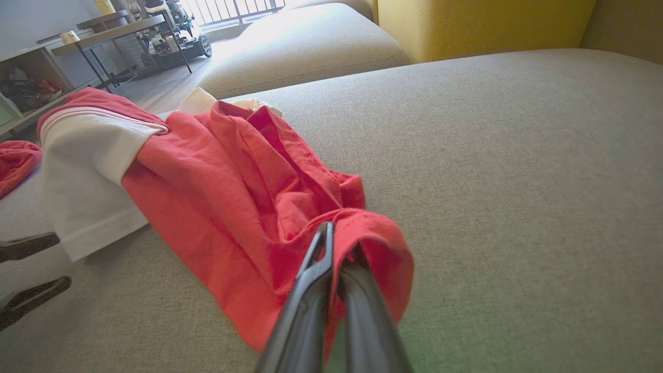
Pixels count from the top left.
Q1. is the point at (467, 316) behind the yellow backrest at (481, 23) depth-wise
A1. No

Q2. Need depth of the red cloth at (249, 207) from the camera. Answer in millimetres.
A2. I'd estimate 142 millimetres.

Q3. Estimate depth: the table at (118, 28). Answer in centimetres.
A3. Roughly 162 centimetres from the viewpoint.

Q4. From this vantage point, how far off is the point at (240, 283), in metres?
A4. It's about 0.14 metres away.

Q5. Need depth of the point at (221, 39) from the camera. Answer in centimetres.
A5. The point at (221, 39) sits about 306 centimetres away.

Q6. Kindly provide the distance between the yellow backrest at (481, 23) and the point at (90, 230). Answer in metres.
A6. About 0.60 metres.

